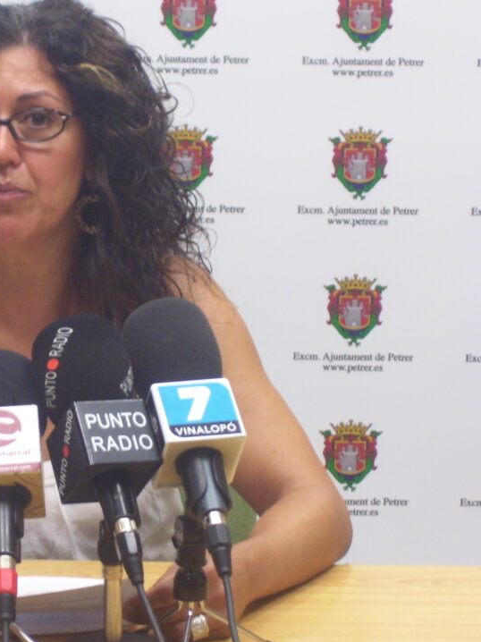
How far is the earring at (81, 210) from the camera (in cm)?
284.5
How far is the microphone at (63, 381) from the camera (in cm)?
235.0
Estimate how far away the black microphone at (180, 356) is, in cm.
235.0
